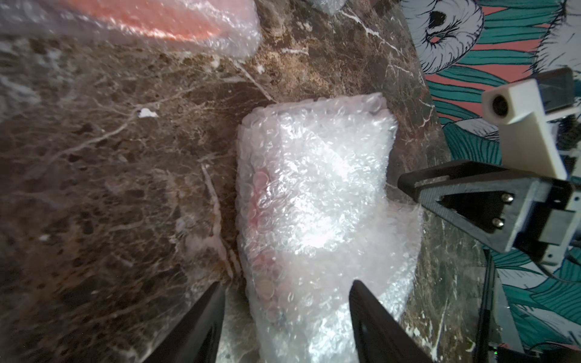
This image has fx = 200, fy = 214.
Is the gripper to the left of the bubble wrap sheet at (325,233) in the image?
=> Yes.
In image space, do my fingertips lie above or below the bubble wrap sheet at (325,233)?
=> Below.
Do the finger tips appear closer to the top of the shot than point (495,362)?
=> Yes.
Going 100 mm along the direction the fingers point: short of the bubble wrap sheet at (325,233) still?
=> No.
